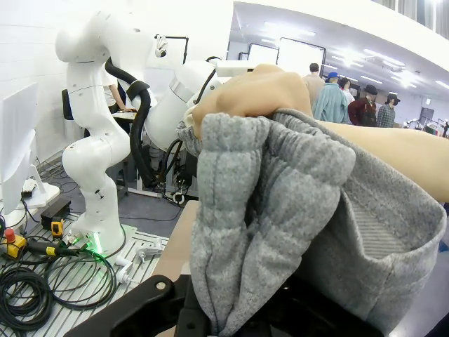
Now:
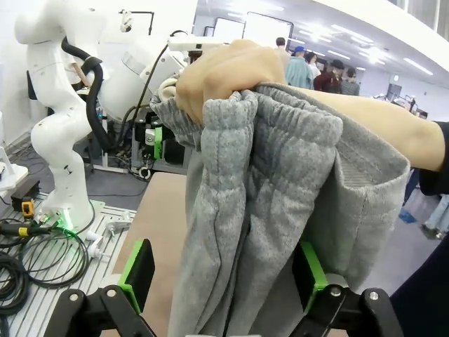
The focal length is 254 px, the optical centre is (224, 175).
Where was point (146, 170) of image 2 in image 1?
[181, 196]
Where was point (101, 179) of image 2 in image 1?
[134, 202]
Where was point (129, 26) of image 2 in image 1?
[164, 51]
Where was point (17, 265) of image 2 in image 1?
[42, 284]
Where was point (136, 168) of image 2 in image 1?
[170, 193]
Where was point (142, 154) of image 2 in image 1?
[177, 180]
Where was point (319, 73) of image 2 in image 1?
[353, 99]
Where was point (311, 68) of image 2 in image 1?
[345, 94]
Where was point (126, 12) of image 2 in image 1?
[161, 37]
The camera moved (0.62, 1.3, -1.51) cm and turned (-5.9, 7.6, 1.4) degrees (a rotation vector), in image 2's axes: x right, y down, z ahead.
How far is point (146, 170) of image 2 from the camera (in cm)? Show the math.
In image 1: (181, 196)
Lens distortion: small
Without the rotation = (181, 196) rotated by (5.9, -7.6, -1.4) degrees = (146, 172)
Parallax in y = 172 − 170 = 2 px, too small to triangulate
Estimated depth ≈ 244.9 cm
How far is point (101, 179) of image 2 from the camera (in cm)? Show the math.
In image 1: (134, 202)
Lens distortion: too large to triangulate
Estimated depth ≈ 234.9 cm
